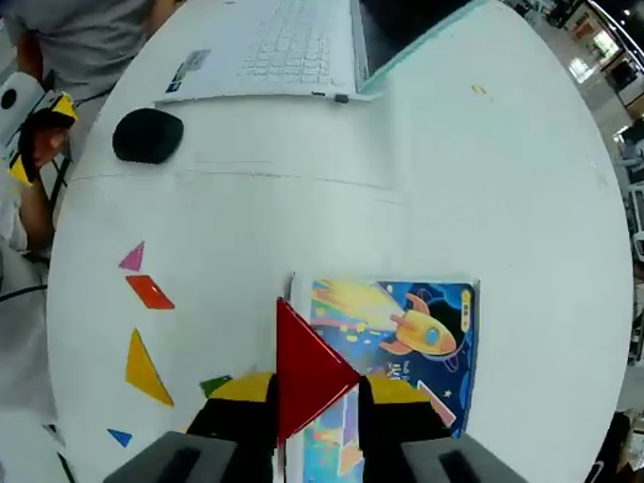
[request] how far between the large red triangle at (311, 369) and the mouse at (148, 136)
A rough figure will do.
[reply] Estimated: 26 cm.
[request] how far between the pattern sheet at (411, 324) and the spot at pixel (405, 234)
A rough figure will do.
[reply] Estimated: 9 cm.
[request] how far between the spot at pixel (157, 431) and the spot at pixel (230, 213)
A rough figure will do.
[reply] Estimated: 24 cm.
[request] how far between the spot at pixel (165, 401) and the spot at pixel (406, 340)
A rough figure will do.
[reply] Estimated: 23 cm.
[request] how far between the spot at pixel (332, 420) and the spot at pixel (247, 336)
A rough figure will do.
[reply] Estimated: 10 cm.
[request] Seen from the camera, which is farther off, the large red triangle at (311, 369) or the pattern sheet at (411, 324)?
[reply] The pattern sheet lies farther out.
